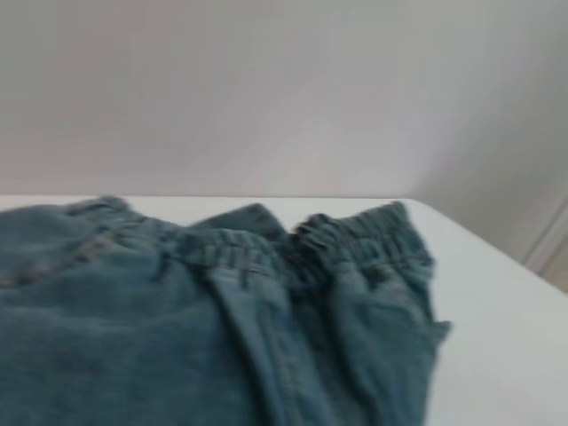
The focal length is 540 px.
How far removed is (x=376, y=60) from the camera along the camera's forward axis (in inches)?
19.94

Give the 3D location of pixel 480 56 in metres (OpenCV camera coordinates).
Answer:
(0.232, -0.182, 0.623)

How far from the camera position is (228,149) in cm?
44.5

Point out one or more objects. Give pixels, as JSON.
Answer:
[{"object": "shorts", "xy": [134, 337]}, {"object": "waist", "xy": [355, 244]}]

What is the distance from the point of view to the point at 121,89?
354mm

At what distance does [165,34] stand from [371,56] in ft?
0.710

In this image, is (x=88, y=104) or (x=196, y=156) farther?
(x=196, y=156)

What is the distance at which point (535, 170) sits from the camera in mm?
963

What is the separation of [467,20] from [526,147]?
385 millimetres

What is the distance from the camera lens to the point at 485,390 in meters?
0.351

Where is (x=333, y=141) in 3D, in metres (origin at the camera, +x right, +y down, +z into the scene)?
(0.055, -0.073, 0.532)

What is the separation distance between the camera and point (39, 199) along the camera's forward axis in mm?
352

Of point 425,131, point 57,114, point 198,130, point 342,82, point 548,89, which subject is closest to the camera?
point 57,114

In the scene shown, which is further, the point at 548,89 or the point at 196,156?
the point at 548,89

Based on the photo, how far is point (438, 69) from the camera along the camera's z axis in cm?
58.3

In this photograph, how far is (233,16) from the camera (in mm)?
379

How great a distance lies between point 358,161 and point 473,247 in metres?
0.167

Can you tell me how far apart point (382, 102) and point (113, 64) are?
0.296 meters
